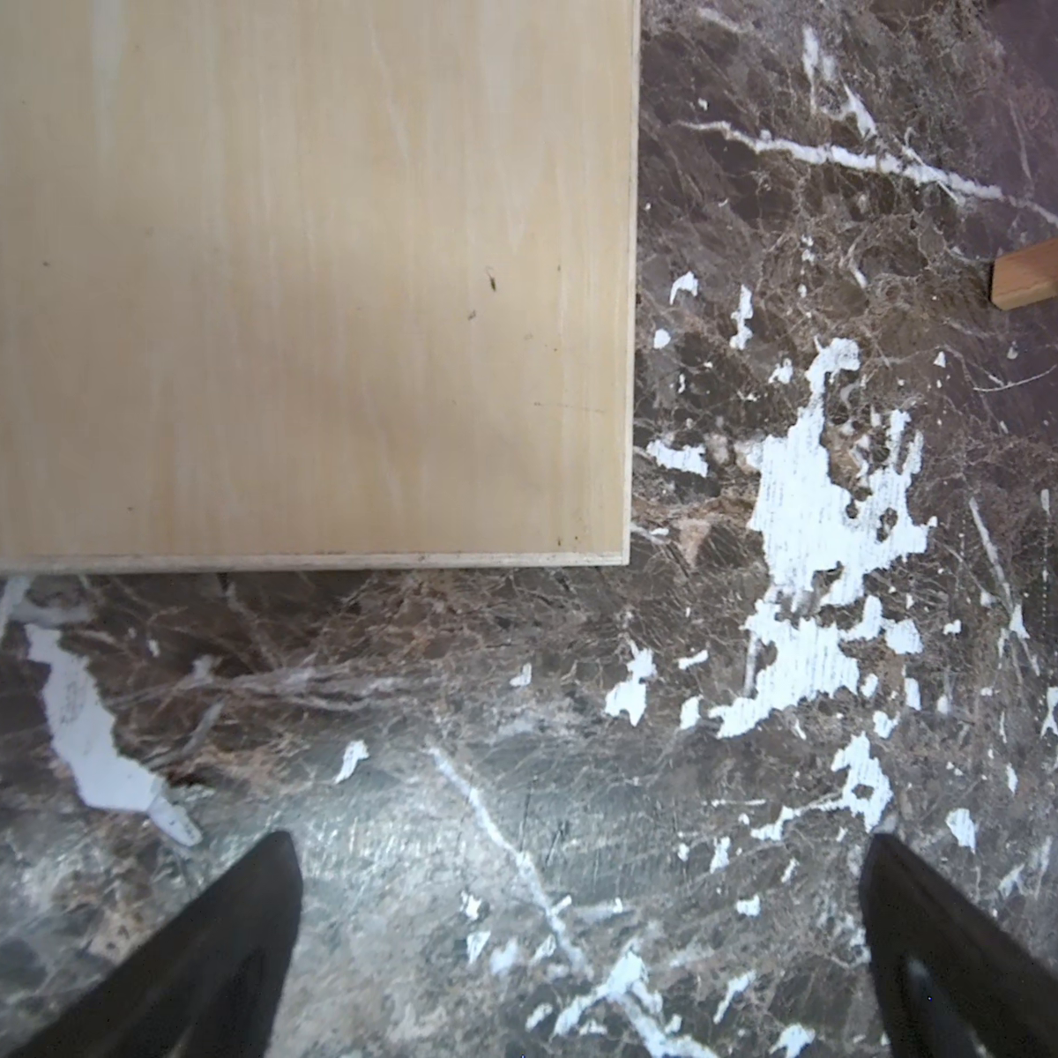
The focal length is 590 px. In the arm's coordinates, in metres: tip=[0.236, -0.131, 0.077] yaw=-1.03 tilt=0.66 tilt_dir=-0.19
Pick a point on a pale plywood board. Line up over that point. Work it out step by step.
Pale plywood board: pixel (135, 328)
Going straight down, the gripper lands at: (457, 731)
Offset right in the image ~ -0.068 m
Offset up in the image ~ 0.089 m
Image right, in the arm's axes = (cos(yaw), sin(yaw)) = (cos(-1.03), sin(-1.03)) = (0.515, -0.857)
Image up, in the arm's axes = (-sin(yaw), cos(yaw)) = (0.857, 0.515)
Move = offset right * image right + offset up * image up = -0.068 * (0.515, -0.857) + 0.089 * (0.857, 0.515) = (0.041, 0.104) m
Goal = tip + move = (0.236, -0.131) + (0.041, 0.104) = (0.277, -0.027) m
Distance to move = sqrt(0.041**2 + 0.104**2) = 0.112 m
Lined up before moving (within 0.02 m)? 0.112 >= 0.02, so no
